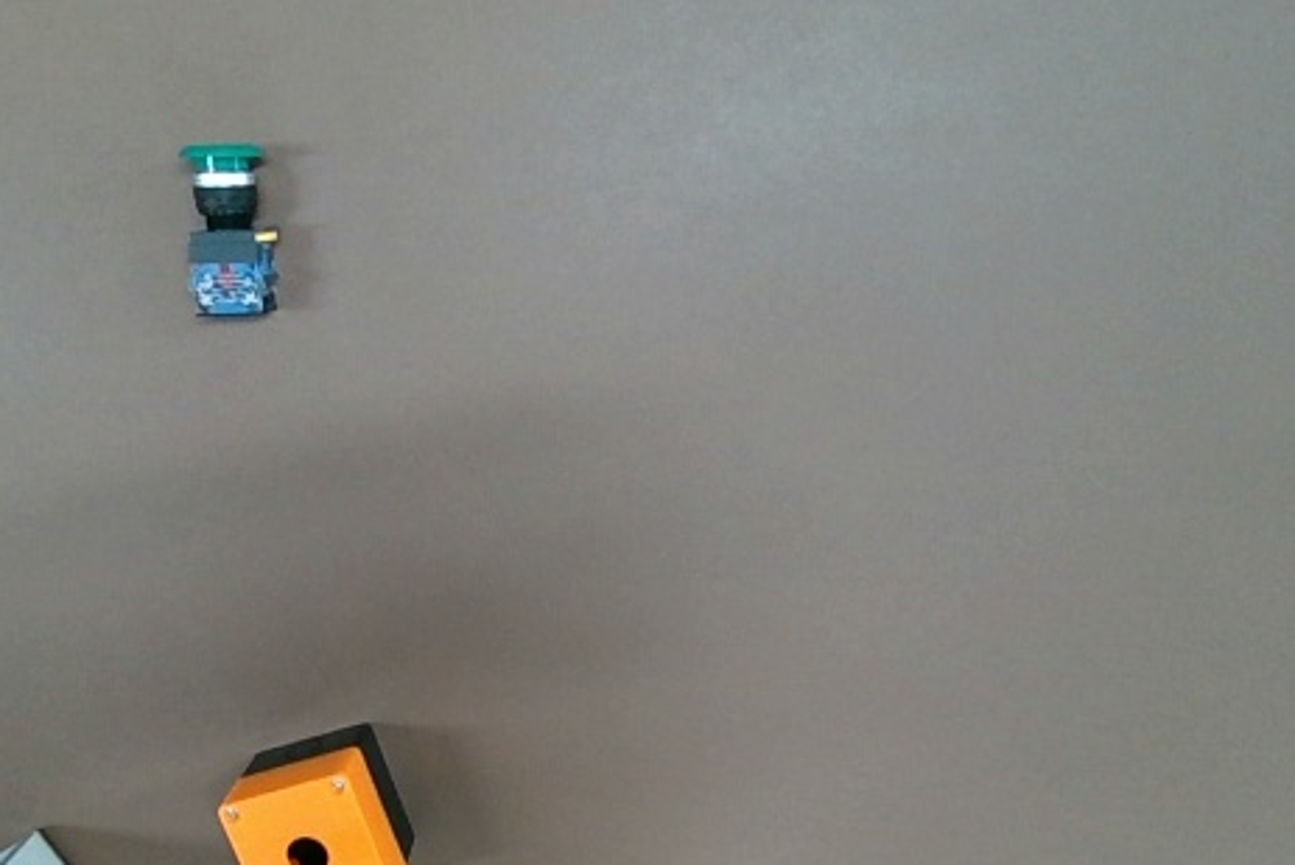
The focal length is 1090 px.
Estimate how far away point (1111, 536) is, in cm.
54.1
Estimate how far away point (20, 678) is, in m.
0.606
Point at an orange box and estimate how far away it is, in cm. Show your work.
Position in the image: (314, 821)
Opposite edges: (238, 858), (400, 804)
Size in the image = √((400 - 238)² + (858 - 804)²) = 171 px
True size ≈ 8.7 cm
Depth = focal length × true size / size in the image = 1090 × 8.7 / 171 = 55.5 cm
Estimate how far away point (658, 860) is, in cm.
61.2
